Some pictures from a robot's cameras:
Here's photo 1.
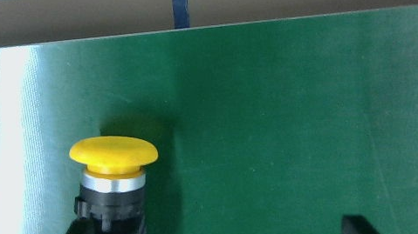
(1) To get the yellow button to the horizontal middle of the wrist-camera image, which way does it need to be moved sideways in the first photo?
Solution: right
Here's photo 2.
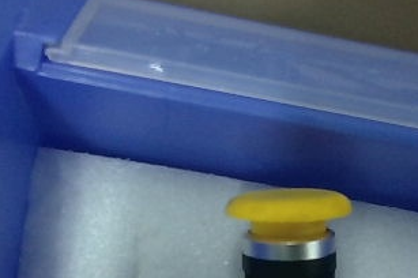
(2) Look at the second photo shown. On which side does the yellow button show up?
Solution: right
